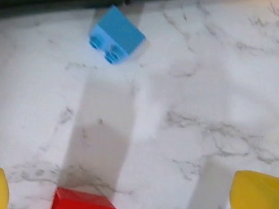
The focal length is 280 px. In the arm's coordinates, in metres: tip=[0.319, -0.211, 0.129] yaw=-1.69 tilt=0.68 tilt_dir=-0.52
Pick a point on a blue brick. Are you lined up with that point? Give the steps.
Blue brick: at (116, 36)
Spot straight below the gripper: (71, 152)
Gap right in the picture: about 0.024 m
Gap up in the picture: about 0.080 m
Picture right, in the arm's axes = (cos(yaw), sin(yaw)) = (cos(-1.69), sin(-1.69)) = (-0.119, -0.993)
Picture up, in the arm's axes = (-sin(yaw), cos(yaw)) = (0.993, -0.119)
Move = gap right * picture right + gap up * picture up = 0.024 * (-0.119, -0.993) + 0.080 * (0.993, -0.119) = (0.077, -0.033) m
New position = tip + move = (0.319, -0.211) + (0.077, -0.033) = (0.396, -0.244) m
Length of the move = sqrt(0.077^2 + (-0.033)^2) = 0.084 m
Lined up (within 0.02 m)? 0.084 >= 0.02, so no
